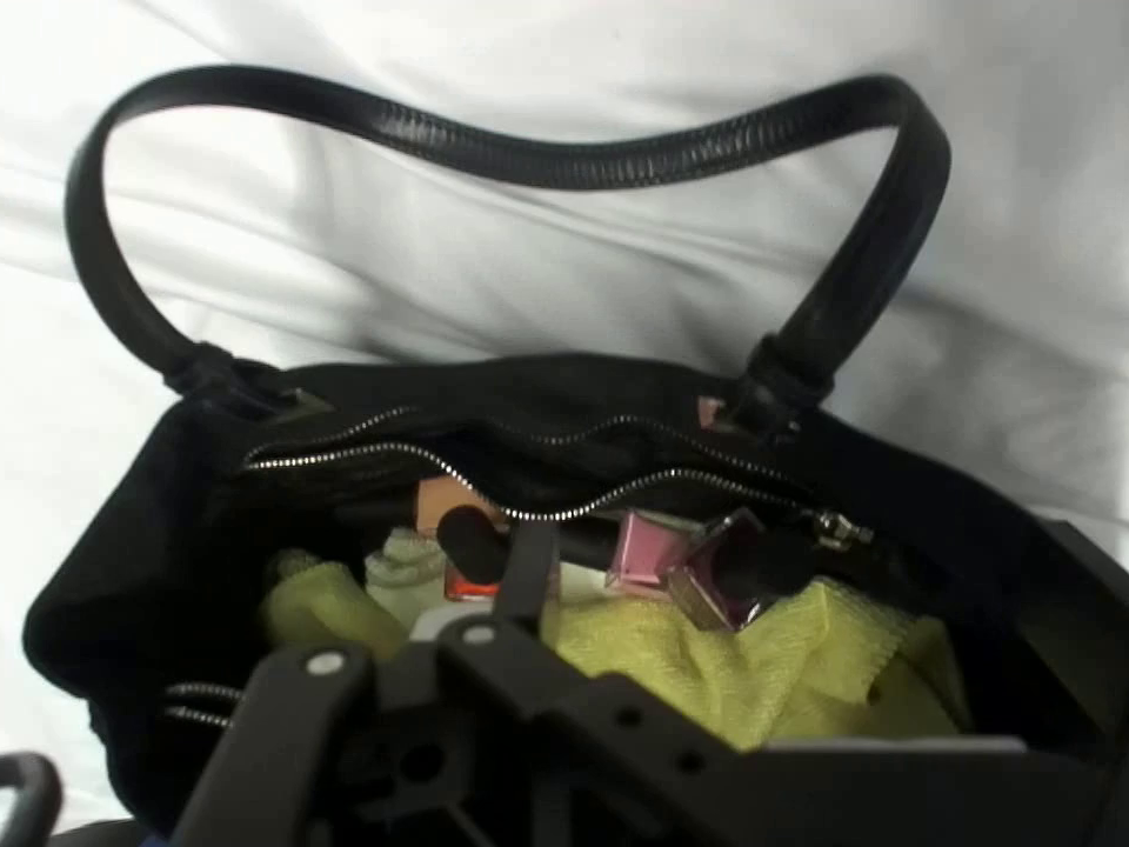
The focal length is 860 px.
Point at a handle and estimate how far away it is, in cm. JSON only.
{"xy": [578, 159], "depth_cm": 27.5}
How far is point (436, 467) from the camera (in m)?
0.290
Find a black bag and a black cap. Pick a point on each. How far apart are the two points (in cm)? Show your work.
Black bag: pixel (138, 565), depth ≈ 24.9 cm
Black cap: pixel (473, 542), depth ≈ 27.8 cm
Gap in the image plane ≈ 9.2 cm
Depth gap = 27.8 - 24.9 = 2.9 cm
Total distance = sqrt(gap in the image plane^2 + depth gap^2) = sqrt(9.2^2 + 2.9^2) = 9.6 cm
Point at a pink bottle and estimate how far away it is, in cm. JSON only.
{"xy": [648, 552], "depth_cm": 29.0}
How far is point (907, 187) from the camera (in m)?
0.184
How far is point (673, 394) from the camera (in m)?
0.219
